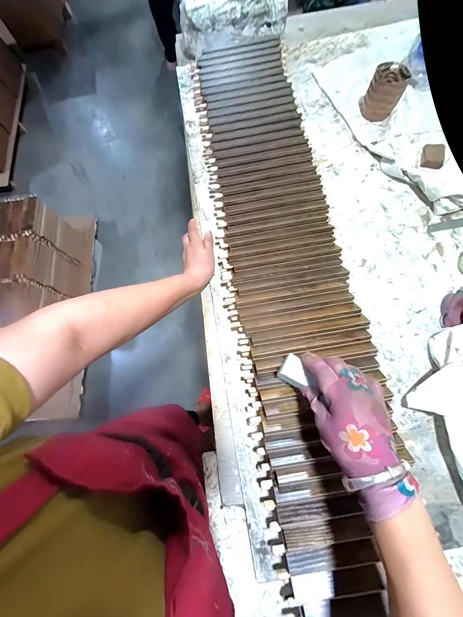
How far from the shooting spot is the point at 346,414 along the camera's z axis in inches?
9.42

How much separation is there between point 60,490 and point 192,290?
11.35 inches

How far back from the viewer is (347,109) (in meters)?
0.525

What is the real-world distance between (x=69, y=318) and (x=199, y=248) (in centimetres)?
25.3

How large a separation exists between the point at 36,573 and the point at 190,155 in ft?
2.062

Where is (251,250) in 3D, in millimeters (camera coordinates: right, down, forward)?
(34, -102, 400)

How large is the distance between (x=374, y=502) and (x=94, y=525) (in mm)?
228

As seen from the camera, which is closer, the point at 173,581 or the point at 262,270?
the point at 173,581

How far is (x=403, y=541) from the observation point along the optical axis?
189 mm

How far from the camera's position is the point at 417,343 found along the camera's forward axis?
0.397 meters

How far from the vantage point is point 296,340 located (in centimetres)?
35.9

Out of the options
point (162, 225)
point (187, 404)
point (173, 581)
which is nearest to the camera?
point (173, 581)

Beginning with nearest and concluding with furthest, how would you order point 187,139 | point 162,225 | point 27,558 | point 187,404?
point 27,558 < point 187,139 < point 187,404 < point 162,225

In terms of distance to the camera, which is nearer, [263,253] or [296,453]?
[296,453]

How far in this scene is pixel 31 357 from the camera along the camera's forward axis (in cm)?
20.2

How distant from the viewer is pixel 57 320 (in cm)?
23.1

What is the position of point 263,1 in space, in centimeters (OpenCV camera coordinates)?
(7.0, -66.8, 50.0)

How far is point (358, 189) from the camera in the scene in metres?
0.474

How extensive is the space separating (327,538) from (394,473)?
176 millimetres

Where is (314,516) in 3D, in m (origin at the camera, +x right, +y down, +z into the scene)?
(0.112, 0.279, 0.308)

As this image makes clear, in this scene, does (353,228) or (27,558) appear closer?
(27,558)

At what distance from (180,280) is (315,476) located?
344 mm

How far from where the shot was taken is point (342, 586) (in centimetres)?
28.9
